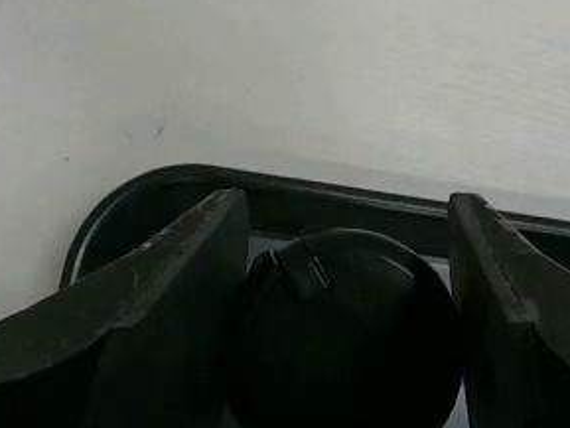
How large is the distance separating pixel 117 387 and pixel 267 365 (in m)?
0.049

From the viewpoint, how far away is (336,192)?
0.855 feet

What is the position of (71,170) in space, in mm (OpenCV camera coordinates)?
(-73, -16, 277)

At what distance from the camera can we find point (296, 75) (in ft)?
0.957

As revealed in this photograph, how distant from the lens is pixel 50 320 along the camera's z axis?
0.091m

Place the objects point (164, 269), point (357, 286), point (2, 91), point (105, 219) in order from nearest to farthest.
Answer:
point (164, 269), point (357, 286), point (105, 219), point (2, 91)

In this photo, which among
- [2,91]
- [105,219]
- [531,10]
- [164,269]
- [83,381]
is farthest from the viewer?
[531,10]

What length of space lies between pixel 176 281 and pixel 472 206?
0.054 meters

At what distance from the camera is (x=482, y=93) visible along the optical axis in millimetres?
296

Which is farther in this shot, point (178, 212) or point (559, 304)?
point (178, 212)

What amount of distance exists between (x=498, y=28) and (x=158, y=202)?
153 millimetres

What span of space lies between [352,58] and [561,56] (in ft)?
0.289

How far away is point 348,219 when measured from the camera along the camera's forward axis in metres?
0.262

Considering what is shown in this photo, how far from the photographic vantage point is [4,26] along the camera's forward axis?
0.286 meters

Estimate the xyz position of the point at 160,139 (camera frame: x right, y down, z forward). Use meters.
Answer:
(-0.044, -0.027, 0.282)

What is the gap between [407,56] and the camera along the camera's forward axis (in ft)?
0.974

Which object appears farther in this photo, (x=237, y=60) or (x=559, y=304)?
(x=237, y=60)

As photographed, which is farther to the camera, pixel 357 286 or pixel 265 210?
pixel 265 210

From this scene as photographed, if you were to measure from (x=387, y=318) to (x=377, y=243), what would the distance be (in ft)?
0.043

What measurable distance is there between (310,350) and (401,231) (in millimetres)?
137

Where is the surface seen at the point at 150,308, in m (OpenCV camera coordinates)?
(-0.016, 0.011, 0.095)

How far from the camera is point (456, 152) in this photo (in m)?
0.290

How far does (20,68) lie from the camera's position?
283 mm
